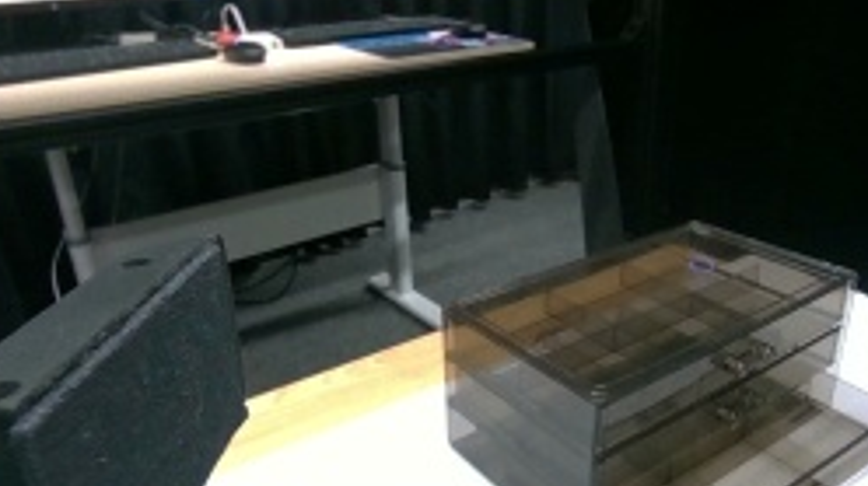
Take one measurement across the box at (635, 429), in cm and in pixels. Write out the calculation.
Actual size ≈ 24.6 cm
Edges: (494, 485), (839, 349)
Size in pixels = √((839 − 494)² + (485 − 349)²) = 371 px
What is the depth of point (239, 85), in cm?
116.9
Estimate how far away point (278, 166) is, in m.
2.28
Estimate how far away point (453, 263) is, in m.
2.36
